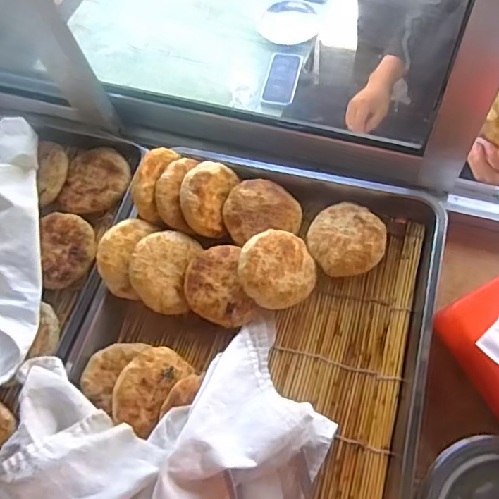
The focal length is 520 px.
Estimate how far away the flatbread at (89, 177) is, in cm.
71.2
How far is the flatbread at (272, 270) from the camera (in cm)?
62.0
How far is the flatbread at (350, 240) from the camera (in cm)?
65.4
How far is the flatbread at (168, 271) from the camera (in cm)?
62.4
